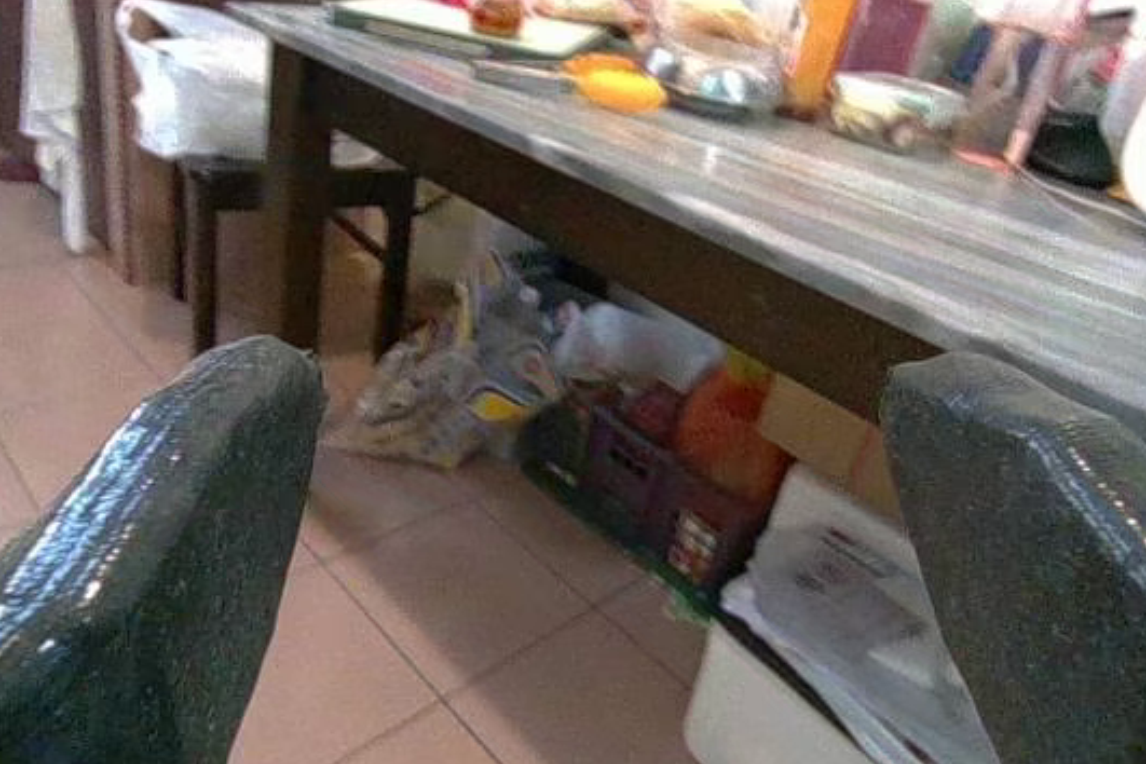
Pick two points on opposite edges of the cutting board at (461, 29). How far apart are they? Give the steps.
Physical span ≈ 29.6 cm
Edges: (328, 8), (584, 50)
Span in pixels = √((584 - 328)² + (50 - 8)²) = 259 px
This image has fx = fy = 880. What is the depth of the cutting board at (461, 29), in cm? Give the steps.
Depth = focal length · physical span / span in pixels = 880 · 29.6 / 259 = 100.6 cm
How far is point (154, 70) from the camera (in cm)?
139.3
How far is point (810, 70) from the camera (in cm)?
95.7
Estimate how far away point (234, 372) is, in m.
0.084
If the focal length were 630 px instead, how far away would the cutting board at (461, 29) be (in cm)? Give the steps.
Depth = focal length · physical span / span in pixels = 630 · 29.6 / 259 = 72.0 cm
